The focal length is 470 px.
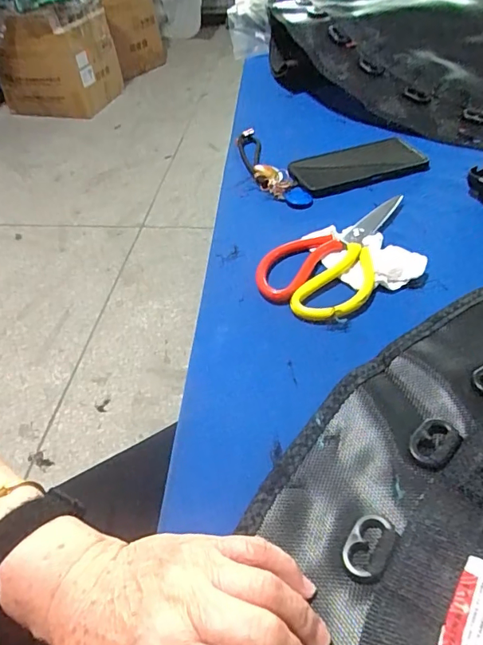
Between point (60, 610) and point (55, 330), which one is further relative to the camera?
point (55, 330)

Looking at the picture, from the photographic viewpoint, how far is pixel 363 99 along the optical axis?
0.71 meters

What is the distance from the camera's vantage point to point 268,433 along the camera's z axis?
0.35m

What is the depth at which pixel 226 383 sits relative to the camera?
0.38 m

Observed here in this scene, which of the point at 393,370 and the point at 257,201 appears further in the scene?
the point at 257,201

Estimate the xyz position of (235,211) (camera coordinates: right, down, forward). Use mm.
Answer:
(-7, -131, 556)

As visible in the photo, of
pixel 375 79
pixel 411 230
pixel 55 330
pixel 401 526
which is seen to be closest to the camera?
pixel 401 526

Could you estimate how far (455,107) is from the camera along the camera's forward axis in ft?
2.24

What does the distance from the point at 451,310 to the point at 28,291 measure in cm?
154.4

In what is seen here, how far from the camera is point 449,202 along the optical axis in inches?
21.25

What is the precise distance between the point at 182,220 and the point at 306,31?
1324mm

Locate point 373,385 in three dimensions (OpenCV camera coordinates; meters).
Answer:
(0.101, 0.049, 0.362)

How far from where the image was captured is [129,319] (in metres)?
1.50

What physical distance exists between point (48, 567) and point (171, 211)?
188.4 cm

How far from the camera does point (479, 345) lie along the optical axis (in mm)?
386

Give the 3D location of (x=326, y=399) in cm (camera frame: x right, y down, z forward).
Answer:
(6.5, 5.9, 36.0)

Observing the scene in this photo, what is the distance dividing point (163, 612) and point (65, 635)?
2.44 inches

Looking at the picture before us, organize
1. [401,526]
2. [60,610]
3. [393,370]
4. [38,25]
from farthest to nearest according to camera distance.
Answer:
[38,25] > [393,370] > [401,526] > [60,610]

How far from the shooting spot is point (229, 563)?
251mm

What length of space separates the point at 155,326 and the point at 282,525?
121.0cm

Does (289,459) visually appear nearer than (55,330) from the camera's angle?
Yes

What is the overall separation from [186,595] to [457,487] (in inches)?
7.26

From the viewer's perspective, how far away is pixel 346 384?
0.36 m
